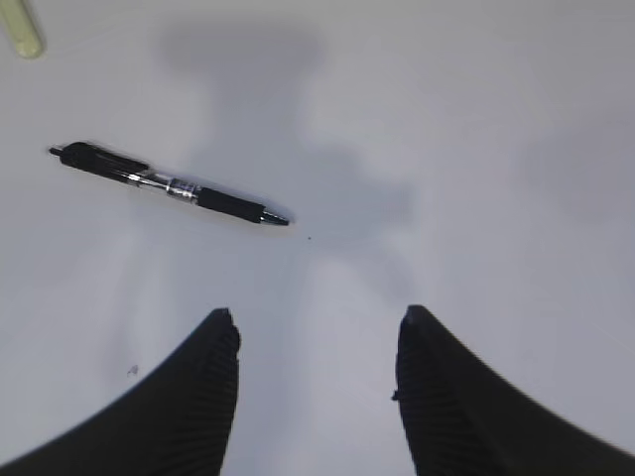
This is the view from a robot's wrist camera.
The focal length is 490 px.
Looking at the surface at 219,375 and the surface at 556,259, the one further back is the surface at 556,259.
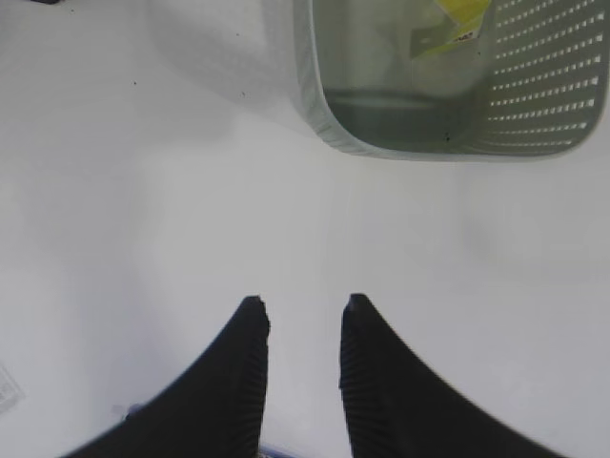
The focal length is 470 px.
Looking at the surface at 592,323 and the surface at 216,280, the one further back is the surface at 592,323.
